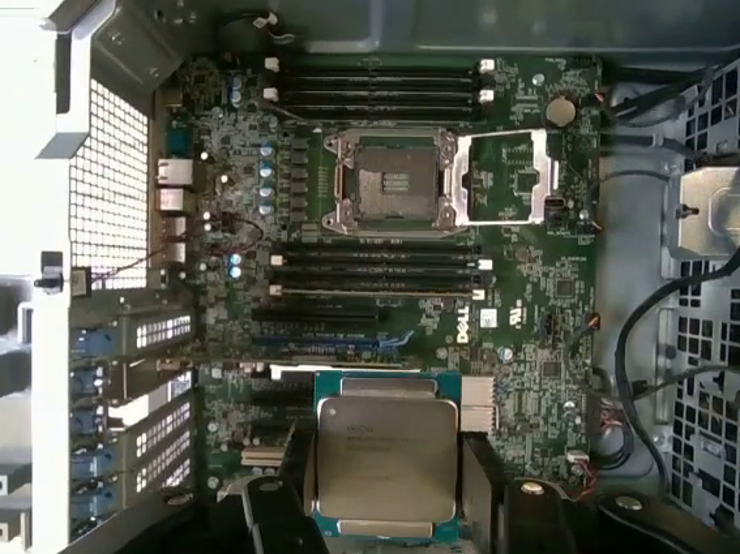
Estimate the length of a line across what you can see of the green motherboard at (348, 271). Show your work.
Real span ≈ 28.6 cm
Opposite edges: (196, 273), (594, 269)
Apparent span = √((594 − 196)² + (273 − 269)²) = 398 px
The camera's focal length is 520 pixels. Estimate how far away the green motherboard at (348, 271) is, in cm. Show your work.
Distance = focal length × real span ÷ apparent span = 520 × 28.6 ÷ 398 = 37.4 cm
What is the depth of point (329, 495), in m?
0.160
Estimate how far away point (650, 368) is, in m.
0.384
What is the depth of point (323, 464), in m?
0.160
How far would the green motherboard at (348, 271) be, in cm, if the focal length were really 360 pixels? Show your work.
Distance = focal length × real span ÷ apparent span = 360 × 28.6 ÷ 398 = 25.9 cm
